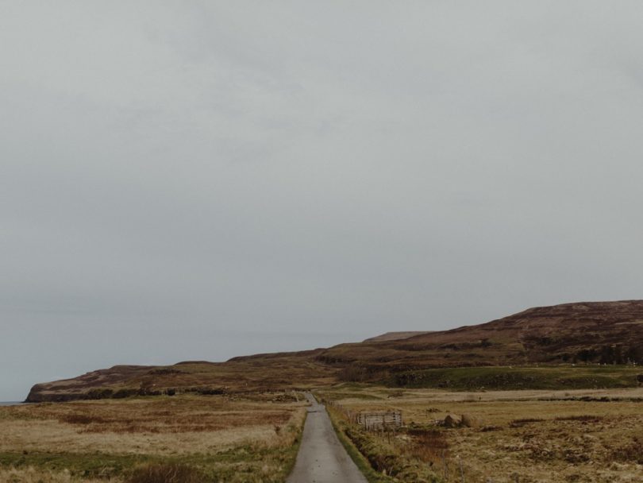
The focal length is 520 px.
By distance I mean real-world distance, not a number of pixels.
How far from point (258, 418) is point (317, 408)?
1840cm

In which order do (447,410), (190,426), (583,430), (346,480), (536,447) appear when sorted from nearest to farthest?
(346,480) < (536,447) < (583,430) < (190,426) < (447,410)

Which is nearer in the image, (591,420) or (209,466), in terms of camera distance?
(209,466)

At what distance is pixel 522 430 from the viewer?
4219 centimetres

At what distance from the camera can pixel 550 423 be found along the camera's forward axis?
1801 inches

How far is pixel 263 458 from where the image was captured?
2902 centimetres

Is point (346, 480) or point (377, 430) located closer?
point (346, 480)

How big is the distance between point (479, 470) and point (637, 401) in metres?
56.0

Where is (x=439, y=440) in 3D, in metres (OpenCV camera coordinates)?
(8.91, 15.04, 39.62)

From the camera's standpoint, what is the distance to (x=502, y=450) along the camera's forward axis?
33750mm

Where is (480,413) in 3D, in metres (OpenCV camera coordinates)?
(18.76, 20.25, 61.75)

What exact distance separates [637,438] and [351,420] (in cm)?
2540

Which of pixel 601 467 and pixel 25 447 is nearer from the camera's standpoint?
pixel 601 467

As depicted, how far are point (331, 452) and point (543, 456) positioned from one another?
492 inches

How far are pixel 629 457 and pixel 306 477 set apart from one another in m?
17.8

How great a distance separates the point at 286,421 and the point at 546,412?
2910 centimetres

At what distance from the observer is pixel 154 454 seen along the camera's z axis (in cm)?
3247

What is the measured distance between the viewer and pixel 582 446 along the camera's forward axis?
3275cm

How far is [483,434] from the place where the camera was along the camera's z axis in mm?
42438

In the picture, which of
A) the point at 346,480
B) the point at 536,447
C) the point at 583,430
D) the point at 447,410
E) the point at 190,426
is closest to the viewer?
the point at 346,480

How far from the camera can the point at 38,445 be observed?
123ft

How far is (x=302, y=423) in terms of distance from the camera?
5197 centimetres

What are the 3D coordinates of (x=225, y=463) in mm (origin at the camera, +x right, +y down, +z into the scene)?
(-5128, 11895, 28094)
